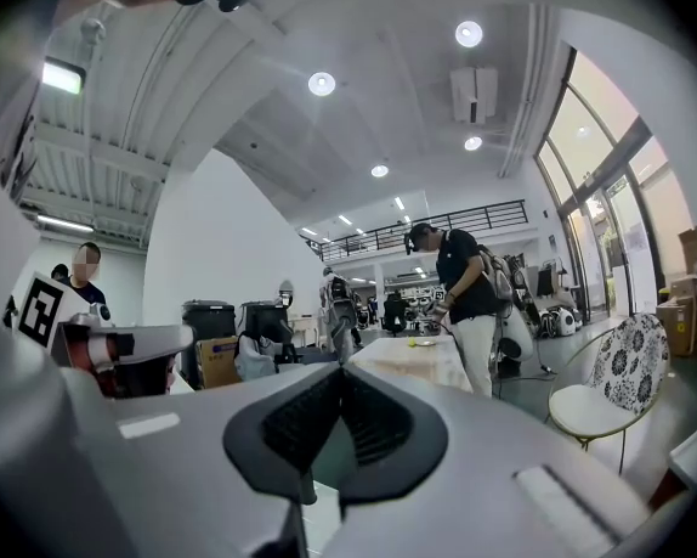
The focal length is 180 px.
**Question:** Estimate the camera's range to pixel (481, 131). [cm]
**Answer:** Looks like 366.2 cm.

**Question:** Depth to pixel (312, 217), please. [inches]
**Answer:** 292.6 in from the camera.

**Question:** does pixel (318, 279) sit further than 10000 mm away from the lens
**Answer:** no

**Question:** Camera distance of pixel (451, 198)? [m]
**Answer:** Around 5.533 m.

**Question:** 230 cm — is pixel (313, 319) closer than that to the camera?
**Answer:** no

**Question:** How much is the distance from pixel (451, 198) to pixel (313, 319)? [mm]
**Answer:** approx 5818 mm

